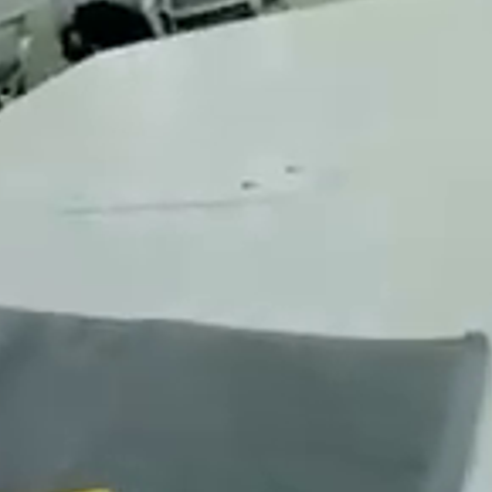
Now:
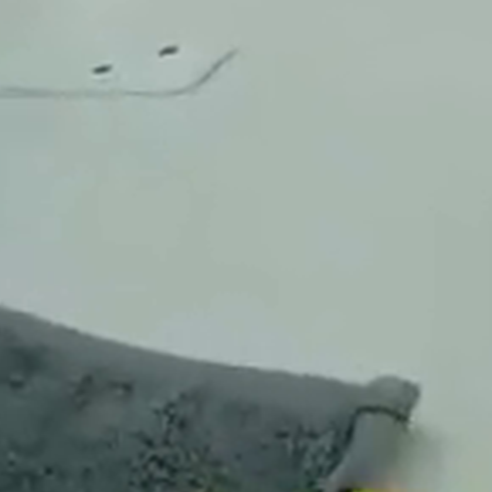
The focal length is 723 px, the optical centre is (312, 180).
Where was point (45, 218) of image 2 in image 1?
[251, 281]
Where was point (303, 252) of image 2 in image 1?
[415, 279]
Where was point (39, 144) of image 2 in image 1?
[225, 238]
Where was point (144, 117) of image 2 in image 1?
[294, 215]
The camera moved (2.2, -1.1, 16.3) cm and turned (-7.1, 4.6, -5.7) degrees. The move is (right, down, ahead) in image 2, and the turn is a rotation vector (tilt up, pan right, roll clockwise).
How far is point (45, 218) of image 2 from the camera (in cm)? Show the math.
Match in image 1: (251, 281)
Lens distortion: too large to triangulate
Estimated depth ≈ 23.5 cm
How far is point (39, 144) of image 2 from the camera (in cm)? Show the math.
Match in image 1: (225, 238)
Lens distortion: too large to triangulate
Estimated depth ≈ 28.8 cm
